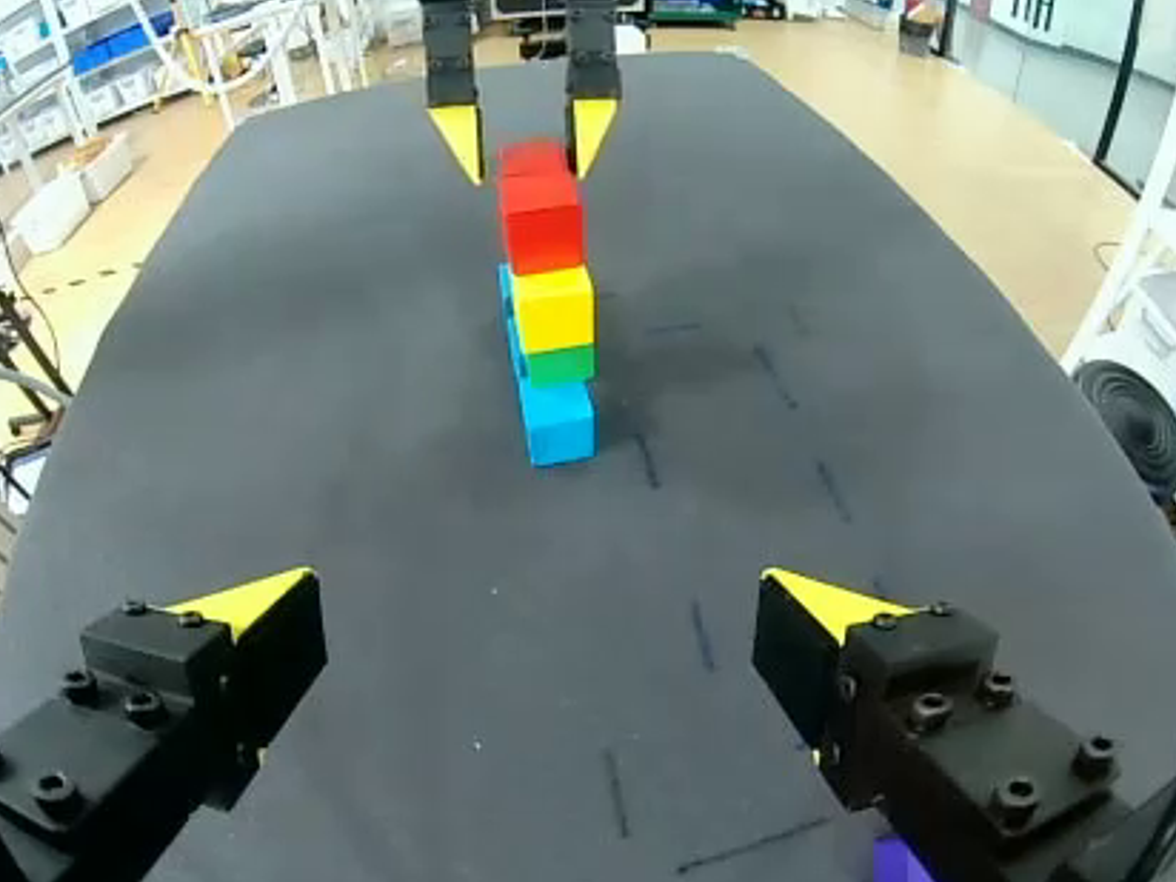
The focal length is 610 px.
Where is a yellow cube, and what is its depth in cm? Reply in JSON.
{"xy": [552, 301], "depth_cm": 23.4}
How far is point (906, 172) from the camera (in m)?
2.028
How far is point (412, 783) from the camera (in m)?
0.181
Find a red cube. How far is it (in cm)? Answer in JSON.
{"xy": [538, 204], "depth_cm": 22.1}
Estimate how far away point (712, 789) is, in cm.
17.5
